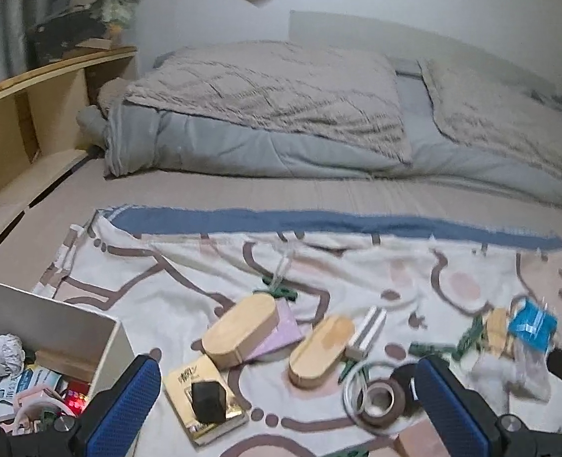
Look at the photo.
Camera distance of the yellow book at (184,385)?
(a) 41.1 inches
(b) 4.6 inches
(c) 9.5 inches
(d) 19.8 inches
c
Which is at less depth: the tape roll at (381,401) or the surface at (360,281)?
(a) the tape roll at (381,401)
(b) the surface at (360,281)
a
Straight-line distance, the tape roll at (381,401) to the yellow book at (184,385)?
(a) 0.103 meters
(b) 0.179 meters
b
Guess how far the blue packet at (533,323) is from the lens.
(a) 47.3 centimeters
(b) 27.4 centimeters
b
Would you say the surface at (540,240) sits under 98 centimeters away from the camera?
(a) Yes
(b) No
a
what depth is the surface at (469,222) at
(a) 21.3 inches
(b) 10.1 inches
a
